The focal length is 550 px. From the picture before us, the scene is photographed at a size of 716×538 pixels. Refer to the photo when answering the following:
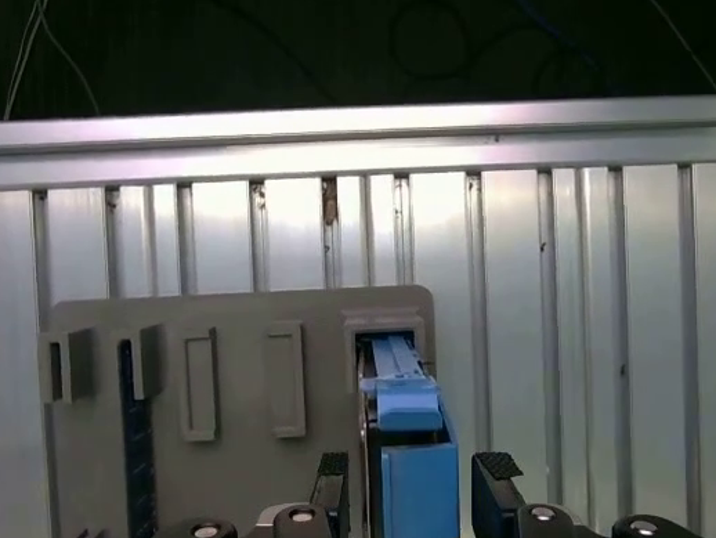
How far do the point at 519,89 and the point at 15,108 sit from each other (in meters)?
1.034

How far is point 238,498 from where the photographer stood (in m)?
0.300

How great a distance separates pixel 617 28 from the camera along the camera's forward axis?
3.633ft

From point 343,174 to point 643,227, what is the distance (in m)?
0.171

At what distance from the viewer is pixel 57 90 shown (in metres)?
1.134

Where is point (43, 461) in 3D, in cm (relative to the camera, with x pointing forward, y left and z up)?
(31.0, 17.5, -10.7)

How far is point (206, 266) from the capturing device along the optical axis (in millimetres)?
305

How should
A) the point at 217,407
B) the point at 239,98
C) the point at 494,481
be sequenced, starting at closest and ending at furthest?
the point at 494,481, the point at 217,407, the point at 239,98

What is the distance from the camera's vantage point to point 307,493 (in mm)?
298

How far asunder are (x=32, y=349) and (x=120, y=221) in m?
0.086

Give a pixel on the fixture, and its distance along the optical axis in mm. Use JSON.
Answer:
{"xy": [214, 343], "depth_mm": 295}

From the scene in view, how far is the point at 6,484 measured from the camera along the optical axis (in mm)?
311

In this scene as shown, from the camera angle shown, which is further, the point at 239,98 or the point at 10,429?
the point at 239,98

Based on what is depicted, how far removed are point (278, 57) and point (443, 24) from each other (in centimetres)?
34.4

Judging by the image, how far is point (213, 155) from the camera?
30.6cm

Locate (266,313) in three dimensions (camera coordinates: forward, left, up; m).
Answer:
(0.298, 0.049, -0.024)

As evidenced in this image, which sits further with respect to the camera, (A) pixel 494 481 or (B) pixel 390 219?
(B) pixel 390 219

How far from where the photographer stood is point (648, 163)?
11.79 inches
